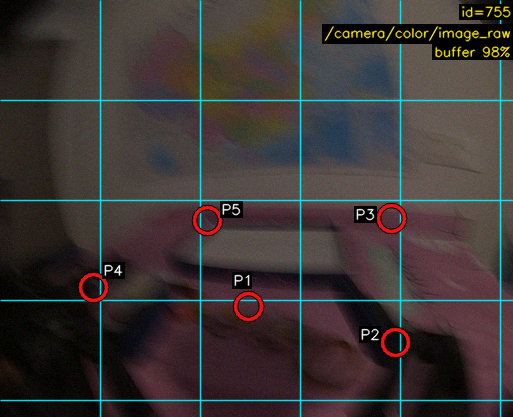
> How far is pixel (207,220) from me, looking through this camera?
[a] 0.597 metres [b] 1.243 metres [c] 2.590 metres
a
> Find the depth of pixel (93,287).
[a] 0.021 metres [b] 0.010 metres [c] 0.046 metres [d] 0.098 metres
d
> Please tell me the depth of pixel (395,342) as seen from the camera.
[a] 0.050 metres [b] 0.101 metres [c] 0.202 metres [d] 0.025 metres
a
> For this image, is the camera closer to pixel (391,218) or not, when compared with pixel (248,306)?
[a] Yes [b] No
b
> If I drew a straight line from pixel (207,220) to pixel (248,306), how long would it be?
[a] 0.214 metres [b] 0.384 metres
b
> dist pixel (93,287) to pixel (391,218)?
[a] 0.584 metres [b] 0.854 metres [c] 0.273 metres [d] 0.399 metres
a
